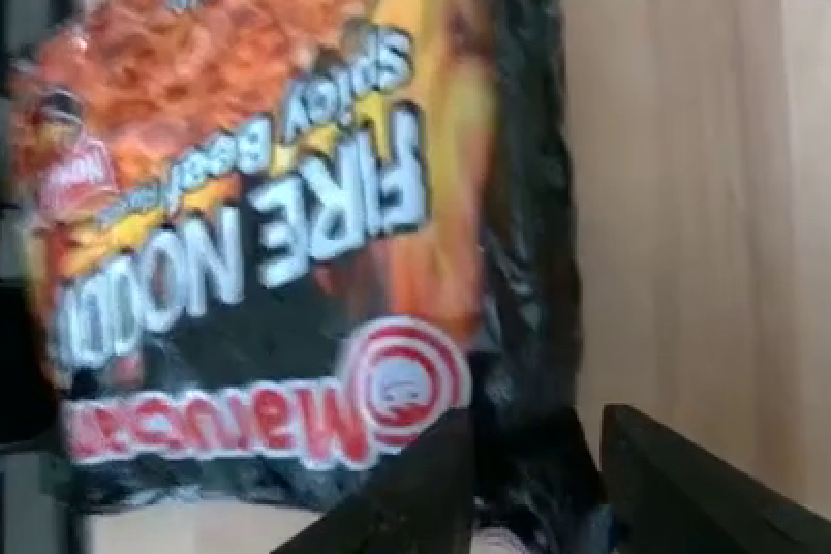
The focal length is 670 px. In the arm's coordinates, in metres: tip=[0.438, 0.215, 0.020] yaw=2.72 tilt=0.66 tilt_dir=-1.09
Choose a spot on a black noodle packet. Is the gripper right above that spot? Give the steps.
Black noodle packet: at (290, 151)
Spot straight below the gripper: (533, 432)
Gap right in the picture: about -0.037 m
Gap up in the picture: about 0.047 m
Picture right, in the arm's axes = (cos(yaw), sin(yaw)) = (cos(2.72), sin(2.72)) = (-0.912, 0.409)
Picture up, in the arm's axes = (-sin(yaw), cos(yaw)) = (-0.409, -0.912)
Move = gap right * picture right + gap up * picture up = -0.037 * (-0.912, 0.409) + 0.047 * (-0.409, -0.912) = (0.015, -0.058) m
Goal = tip + move = (0.438, 0.215) + (0.015, -0.058) = (0.453, 0.157) m
Distance to move = sqrt(0.015^2 + (-0.058)^2) = 0.060 m
Lined up (within 0.02 m)? 0.060 >= 0.02, so no
